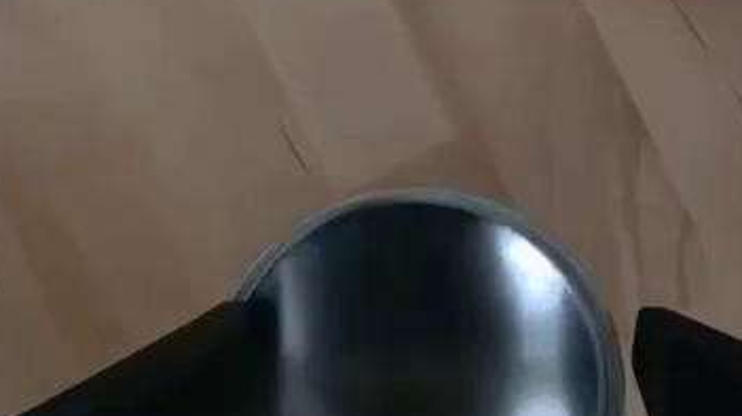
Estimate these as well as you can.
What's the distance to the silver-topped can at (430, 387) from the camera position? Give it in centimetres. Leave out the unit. 11.0
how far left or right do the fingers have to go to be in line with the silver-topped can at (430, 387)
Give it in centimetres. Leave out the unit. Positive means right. -0.5
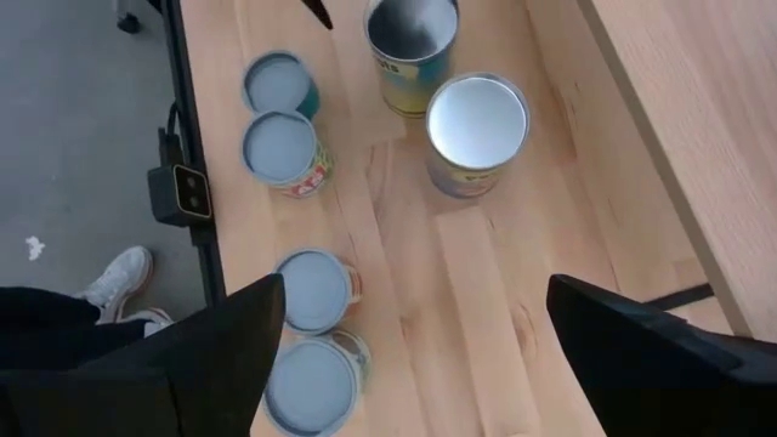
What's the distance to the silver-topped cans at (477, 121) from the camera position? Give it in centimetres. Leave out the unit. 26.2
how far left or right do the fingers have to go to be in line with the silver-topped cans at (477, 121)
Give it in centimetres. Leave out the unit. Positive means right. +5.1
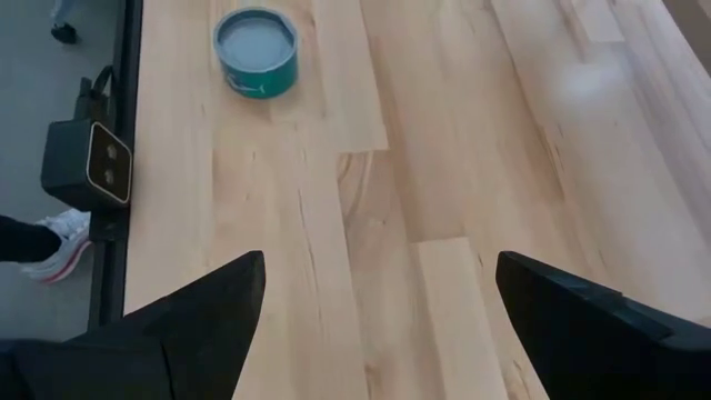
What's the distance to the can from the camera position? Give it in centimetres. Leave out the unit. 27.9
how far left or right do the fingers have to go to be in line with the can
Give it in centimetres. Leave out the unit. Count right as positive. -8.6
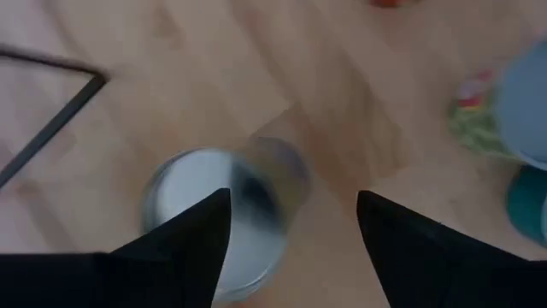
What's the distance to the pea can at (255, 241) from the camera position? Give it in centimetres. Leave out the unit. 11.6
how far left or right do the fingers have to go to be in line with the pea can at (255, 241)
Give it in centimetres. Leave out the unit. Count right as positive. -1.9
